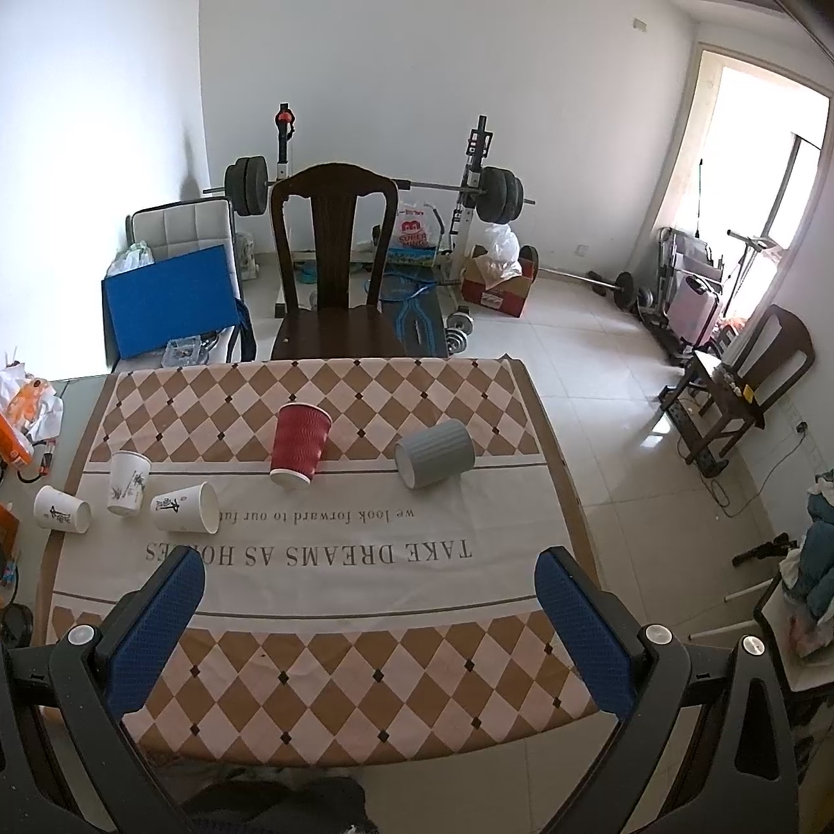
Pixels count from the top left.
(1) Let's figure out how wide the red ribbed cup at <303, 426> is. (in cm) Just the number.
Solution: 7
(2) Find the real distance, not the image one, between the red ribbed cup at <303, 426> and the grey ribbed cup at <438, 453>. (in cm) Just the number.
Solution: 20
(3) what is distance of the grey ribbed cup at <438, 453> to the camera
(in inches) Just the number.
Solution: 22
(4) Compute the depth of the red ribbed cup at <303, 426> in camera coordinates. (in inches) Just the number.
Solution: 23
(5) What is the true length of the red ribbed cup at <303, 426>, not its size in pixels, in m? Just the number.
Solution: 0.13
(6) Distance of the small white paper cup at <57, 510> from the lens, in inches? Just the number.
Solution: 19
